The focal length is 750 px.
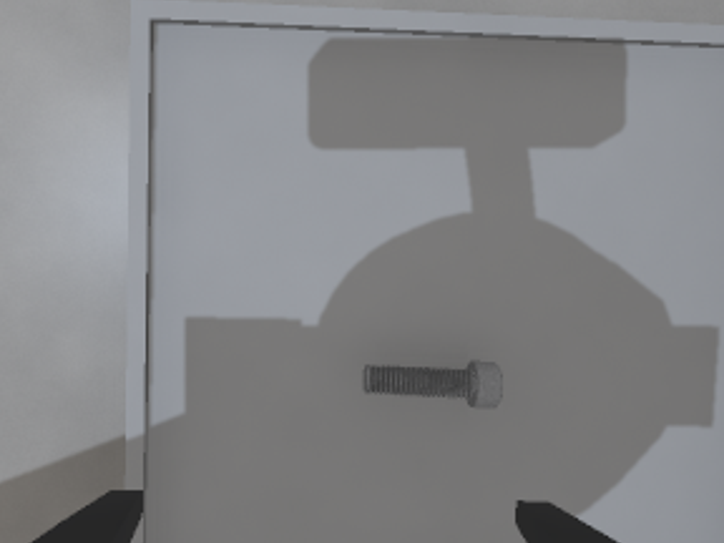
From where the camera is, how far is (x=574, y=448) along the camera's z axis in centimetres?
27.6

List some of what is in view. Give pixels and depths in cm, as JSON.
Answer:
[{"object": "tray", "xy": [451, 252], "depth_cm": 25.9}, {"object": "bolt", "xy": [438, 380], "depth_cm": 25.3}]

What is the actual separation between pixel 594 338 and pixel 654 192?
55 millimetres

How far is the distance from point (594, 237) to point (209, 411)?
145 mm

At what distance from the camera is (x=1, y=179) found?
9.28 inches

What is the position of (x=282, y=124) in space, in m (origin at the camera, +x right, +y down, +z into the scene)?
(-0.027, -0.049, 0.244)

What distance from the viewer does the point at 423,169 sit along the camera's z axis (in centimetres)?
25.3

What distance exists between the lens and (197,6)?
227 mm

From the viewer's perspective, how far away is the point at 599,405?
10.82 inches

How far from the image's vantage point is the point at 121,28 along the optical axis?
0.23 m

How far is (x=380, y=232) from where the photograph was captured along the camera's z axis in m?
0.25

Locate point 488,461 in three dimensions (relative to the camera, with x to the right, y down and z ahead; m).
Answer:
(0.044, 0.066, 0.272)

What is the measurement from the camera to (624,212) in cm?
26.6
